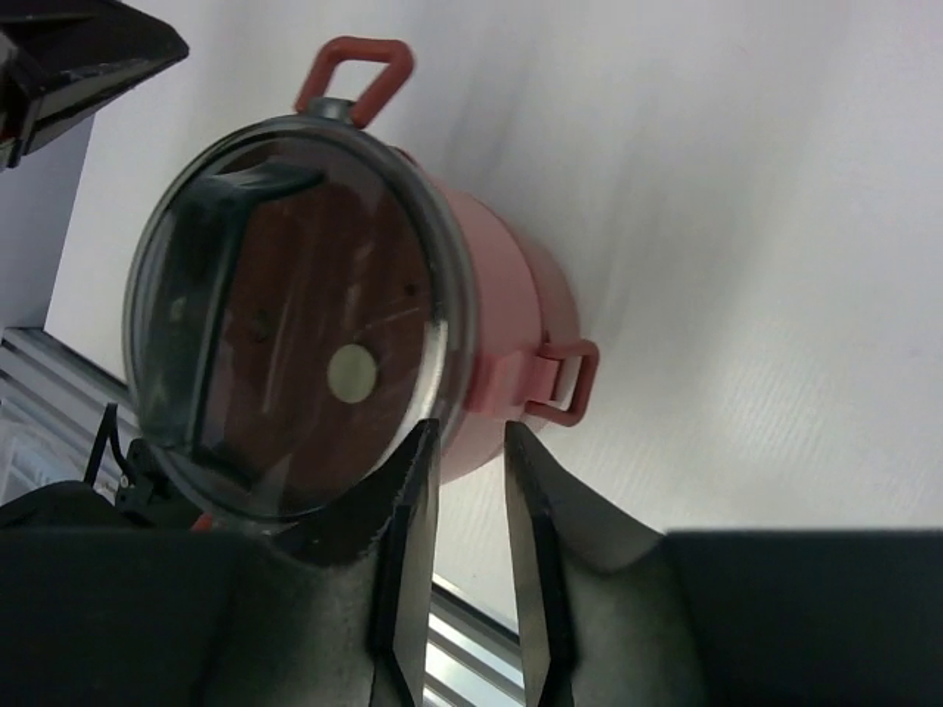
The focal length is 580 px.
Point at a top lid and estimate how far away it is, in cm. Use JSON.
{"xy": [299, 312], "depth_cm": 20.4}
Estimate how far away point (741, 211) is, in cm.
30.2
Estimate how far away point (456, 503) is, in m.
0.370
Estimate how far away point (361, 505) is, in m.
0.091
